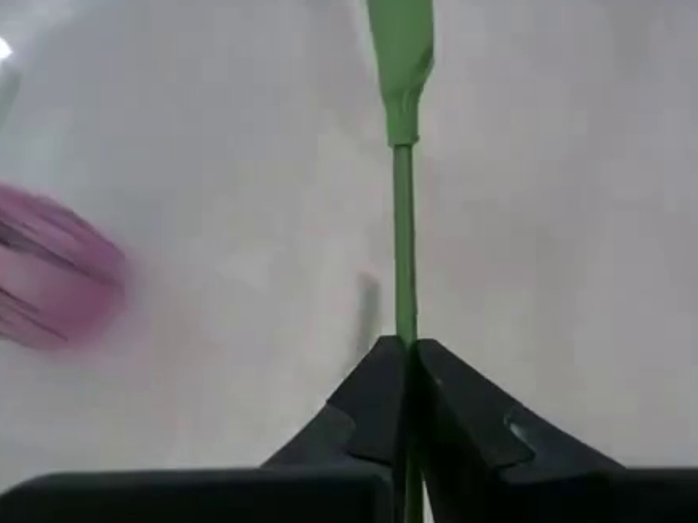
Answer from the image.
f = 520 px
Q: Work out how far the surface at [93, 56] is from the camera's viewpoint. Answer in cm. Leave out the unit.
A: 33.4
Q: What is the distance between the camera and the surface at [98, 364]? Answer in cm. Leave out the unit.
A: 23.6
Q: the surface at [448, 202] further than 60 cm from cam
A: no
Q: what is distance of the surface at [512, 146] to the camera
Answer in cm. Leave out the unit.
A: 23.9
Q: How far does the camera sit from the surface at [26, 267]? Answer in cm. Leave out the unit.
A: 21.4
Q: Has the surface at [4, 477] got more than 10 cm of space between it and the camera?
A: yes
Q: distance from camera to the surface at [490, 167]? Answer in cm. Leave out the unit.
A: 23.7
